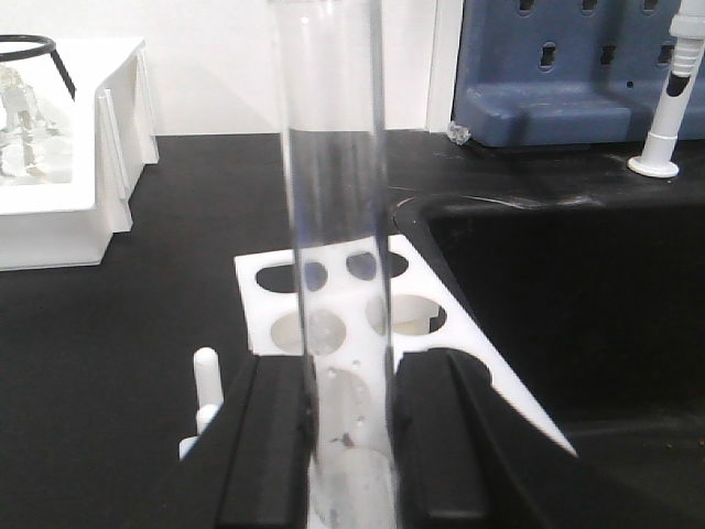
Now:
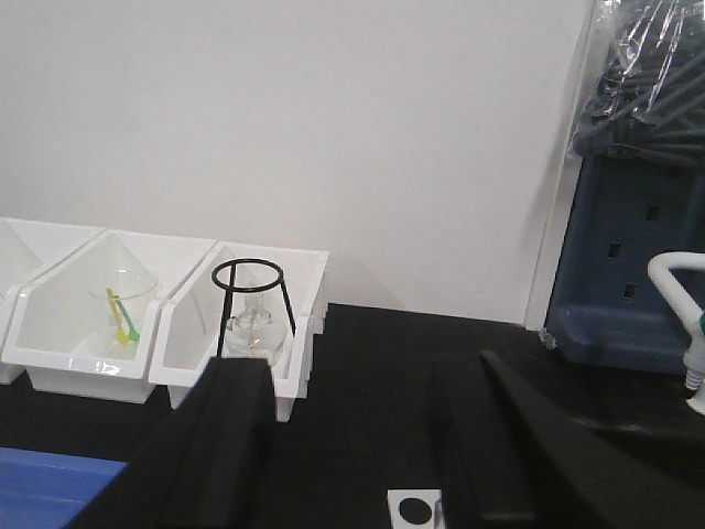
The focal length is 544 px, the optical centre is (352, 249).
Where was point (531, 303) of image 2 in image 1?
[432, 99]
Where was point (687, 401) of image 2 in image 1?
[632, 166]
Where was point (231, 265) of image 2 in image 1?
out of view
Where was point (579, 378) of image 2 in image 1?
[503, 165]
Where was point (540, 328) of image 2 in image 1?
[446, 126]
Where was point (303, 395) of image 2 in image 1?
[123, 224]
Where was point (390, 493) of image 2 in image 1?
[238, 261]
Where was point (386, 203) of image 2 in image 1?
out of view
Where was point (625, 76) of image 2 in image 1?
out of view
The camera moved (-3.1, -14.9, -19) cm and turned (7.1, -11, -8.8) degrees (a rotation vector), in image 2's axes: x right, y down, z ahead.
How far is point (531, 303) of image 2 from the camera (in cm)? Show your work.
Same point in image 1: (432, 99)
Lens distortion: small
With the camera's turn undone = (432, 99) rotated by (-7.1, 11, 8.8) degrees = (557, 186)
Disparity in y = 186 - 303 = -117 px
Pixels from centre = 186 - 249 = -63 px
Depth = (focal length * move down - pixels from centre * move ahead) / disparity = (544 * (-14.9) - (-63) * (-19)) / (-117) = (-8105.6 - 1197) / (-117) = -9302.6 / (-117) = 79.5 cm
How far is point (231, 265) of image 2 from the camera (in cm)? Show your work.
Same point in image 1: out of view, so can't triangulate
Depth by eye ~ 64.9 cm
